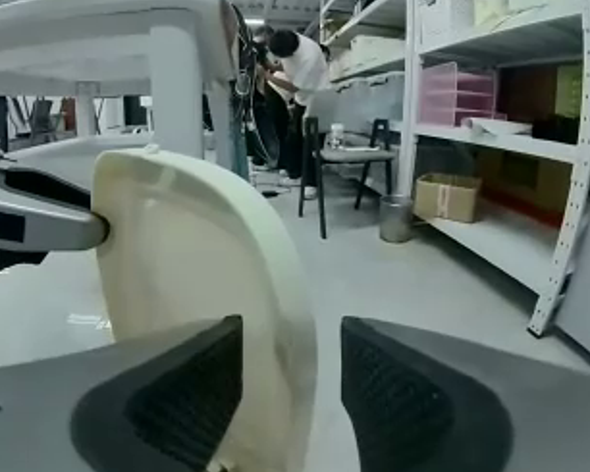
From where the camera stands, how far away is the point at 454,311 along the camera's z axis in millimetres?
978

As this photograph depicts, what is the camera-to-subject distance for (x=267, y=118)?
2.11 metres

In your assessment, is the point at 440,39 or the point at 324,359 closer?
the point at 324,359

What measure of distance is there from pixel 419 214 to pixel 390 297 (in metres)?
0.51

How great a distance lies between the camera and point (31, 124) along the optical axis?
11.087 ft

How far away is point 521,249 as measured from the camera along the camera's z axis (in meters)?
0.97

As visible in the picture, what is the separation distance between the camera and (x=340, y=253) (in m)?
1.41

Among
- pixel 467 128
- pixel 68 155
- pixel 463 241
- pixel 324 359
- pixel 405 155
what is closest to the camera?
pixel 68 155

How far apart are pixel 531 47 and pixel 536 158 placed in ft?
1.74

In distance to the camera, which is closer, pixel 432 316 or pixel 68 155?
pixel 68 155

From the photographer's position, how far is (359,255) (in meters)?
1.39

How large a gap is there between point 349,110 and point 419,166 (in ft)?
1.87

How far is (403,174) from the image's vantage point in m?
1.53

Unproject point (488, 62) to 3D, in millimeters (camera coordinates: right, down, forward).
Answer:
(1119, -939, 1268)

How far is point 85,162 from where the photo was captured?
1.297ft

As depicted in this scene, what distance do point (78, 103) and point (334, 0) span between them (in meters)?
2.67

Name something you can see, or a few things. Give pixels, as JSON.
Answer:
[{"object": "lid", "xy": [211, 259]}]

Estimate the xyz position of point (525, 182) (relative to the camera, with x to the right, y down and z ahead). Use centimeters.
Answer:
(116.9, -22.6, 122.5)
